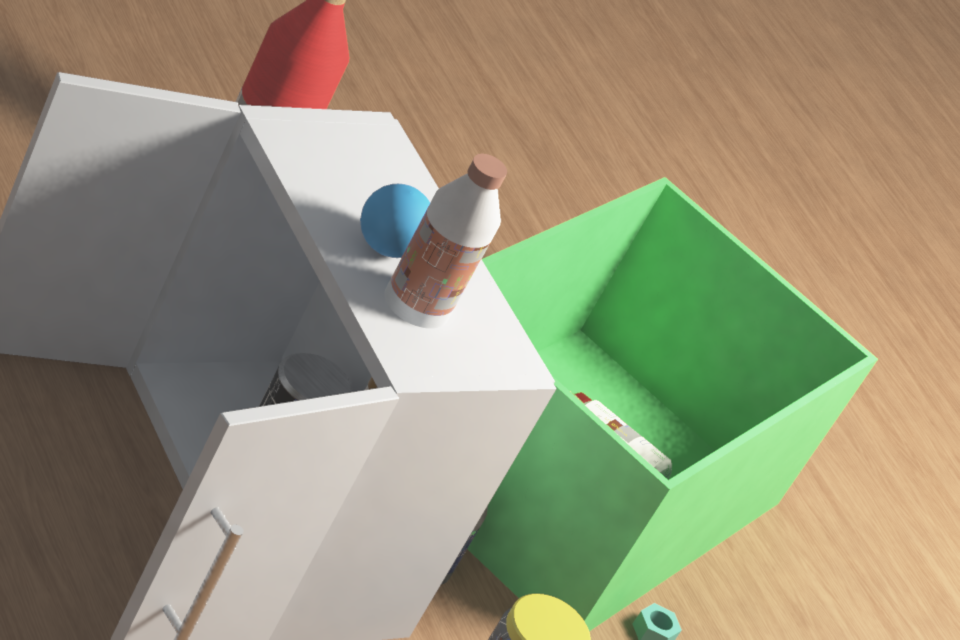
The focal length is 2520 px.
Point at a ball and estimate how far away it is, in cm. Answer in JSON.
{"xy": [392, 218], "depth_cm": 213.7}
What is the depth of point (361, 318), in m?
2.102
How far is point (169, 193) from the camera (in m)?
2.297
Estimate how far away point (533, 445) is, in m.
2.363
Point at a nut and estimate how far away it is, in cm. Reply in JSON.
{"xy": [656, 624], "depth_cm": 247.9}
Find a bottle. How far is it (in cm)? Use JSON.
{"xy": [447, 245], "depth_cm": 207.3}
